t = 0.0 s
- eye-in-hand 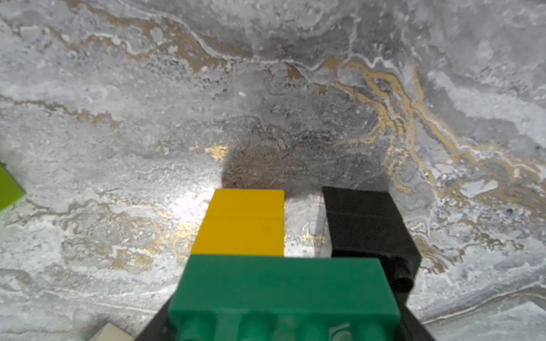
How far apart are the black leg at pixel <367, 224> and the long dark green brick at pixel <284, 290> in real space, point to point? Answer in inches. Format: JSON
{"answer_in": 1.9}
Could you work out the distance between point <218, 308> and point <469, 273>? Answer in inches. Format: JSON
{"answer_in": 5.6}
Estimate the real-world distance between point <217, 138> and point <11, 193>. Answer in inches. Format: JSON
{"answer_in": 4.1}
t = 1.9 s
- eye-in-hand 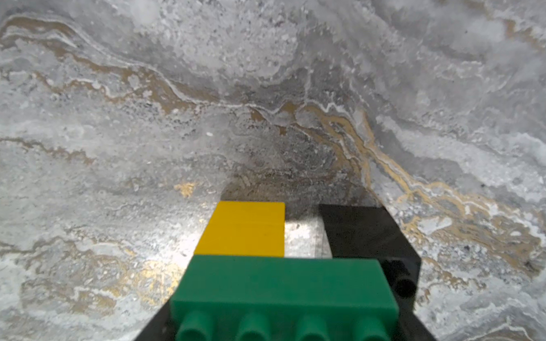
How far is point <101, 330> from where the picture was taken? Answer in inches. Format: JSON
{"answer_in": 5.8}
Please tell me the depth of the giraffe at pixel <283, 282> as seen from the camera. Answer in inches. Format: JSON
{"answer_in": 3.0}
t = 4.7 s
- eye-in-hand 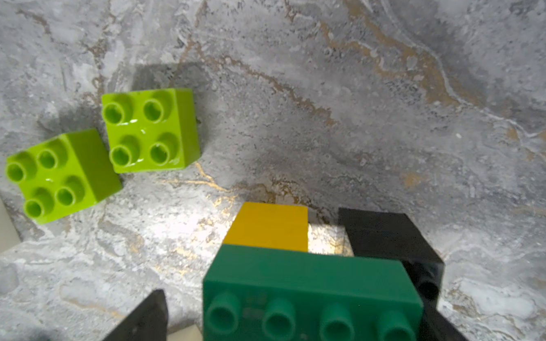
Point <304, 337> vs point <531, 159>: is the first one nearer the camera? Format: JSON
{"answer": true}
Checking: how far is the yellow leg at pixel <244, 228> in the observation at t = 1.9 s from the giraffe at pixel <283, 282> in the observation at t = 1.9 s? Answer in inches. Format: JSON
{"answer_in": 1.2}
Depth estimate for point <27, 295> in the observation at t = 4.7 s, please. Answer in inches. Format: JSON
{"answer_in": 6.2}
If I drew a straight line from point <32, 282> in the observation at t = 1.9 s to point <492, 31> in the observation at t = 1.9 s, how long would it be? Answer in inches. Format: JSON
{"answer_in": 8.8}
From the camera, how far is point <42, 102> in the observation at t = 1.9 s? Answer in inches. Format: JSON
{"answer_in": 4.4}
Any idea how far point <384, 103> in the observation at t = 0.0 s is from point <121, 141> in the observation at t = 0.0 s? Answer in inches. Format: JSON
{"answer_in": 4.6}
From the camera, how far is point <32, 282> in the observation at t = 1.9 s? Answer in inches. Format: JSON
{"answer_in": 5.4}
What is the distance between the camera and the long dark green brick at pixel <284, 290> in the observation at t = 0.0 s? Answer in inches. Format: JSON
{"answer_in": 2.9}
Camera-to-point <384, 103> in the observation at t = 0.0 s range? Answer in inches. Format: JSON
{"answer_in": 4.3}
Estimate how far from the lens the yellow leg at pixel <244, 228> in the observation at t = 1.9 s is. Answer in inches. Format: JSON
{"answer_in": 4.0}
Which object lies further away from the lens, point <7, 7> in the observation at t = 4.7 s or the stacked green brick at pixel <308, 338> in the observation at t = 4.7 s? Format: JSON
{"answer": "point <7, 7> in the observation at t = 4.7 s"}
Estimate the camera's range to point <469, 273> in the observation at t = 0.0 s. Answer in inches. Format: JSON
{"answer_in": 5.8}
